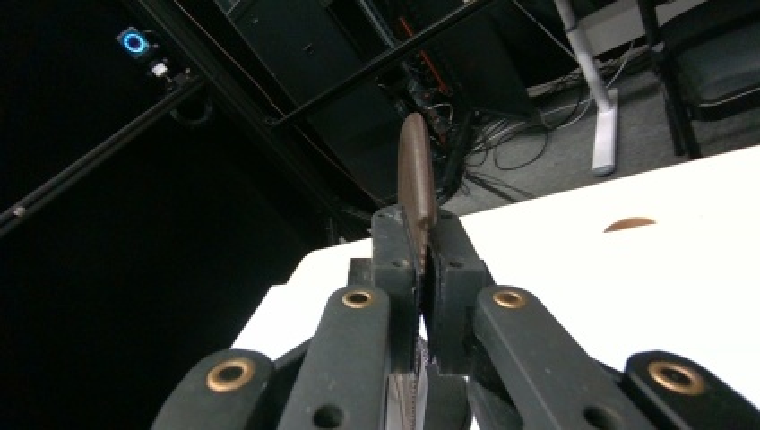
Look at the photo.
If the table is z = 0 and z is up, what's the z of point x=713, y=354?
About 0 cm
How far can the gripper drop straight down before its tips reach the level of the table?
About 21 cm
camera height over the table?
About 27 cm
